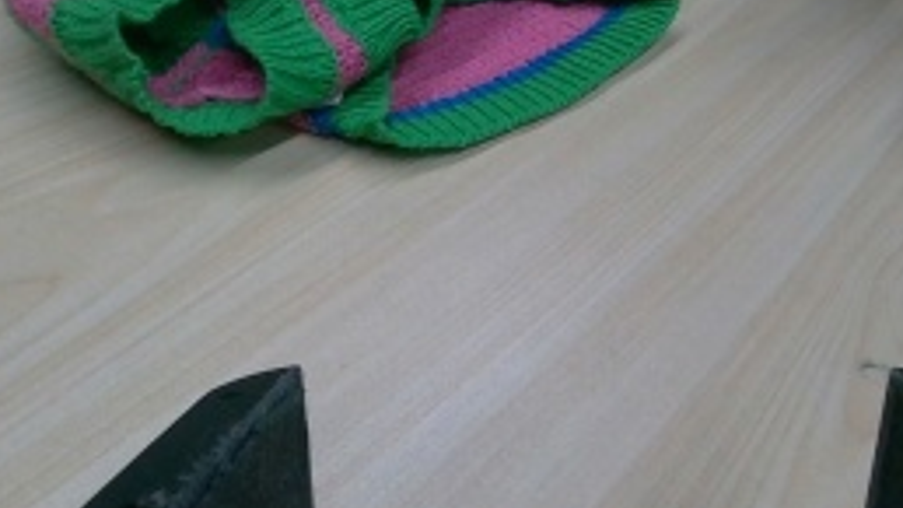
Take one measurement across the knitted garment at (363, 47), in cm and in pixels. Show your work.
Real size ≈ 18.4 cm
Edge pixels: (54, 47), (645, 47)
Size in the image = 645 − 54 = 591 px
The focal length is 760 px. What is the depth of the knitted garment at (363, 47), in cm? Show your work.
Depth = focal length × real size / size in the image = 760 × 18.4 / 591 = 23.7 cm
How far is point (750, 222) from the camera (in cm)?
22.8
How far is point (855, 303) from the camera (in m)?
0.21
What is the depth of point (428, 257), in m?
0.20
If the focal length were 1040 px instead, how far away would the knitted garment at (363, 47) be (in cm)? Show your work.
Depth = focal length × real size / size in the image = 1040 × 18.4 / 591 = 32.4 cm
